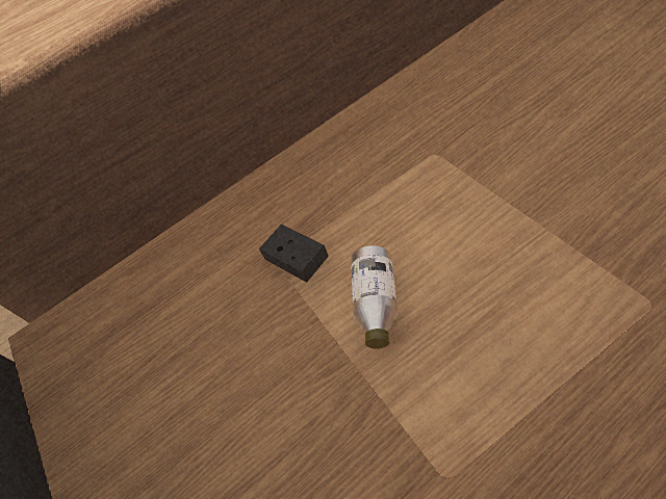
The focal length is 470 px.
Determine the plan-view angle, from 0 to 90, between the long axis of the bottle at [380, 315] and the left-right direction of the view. about 89 degrees
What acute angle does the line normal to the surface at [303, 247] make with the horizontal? about 90 degrees
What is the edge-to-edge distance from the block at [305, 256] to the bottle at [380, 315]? about 5.4 centimeters
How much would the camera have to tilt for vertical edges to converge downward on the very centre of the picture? about 39 degrees
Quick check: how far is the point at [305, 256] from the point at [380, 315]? about 16.4 centimeters
